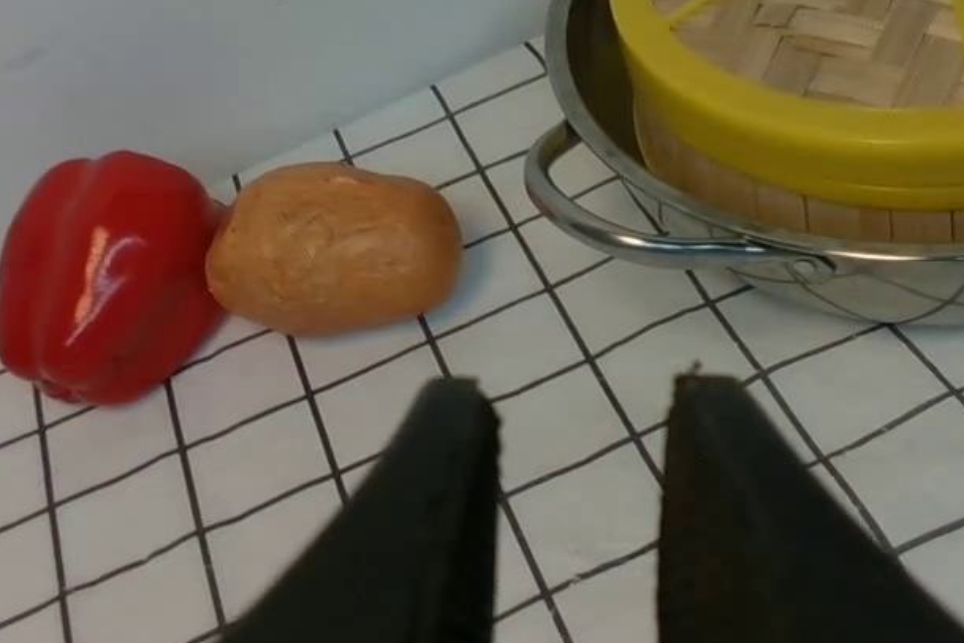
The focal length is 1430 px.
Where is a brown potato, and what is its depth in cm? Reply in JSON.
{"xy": [334, 254], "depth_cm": 49.2}
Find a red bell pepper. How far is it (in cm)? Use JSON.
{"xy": [110, 312], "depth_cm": 49.7}
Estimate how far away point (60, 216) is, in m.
0.509
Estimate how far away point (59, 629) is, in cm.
45.5
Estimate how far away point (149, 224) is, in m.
0.505
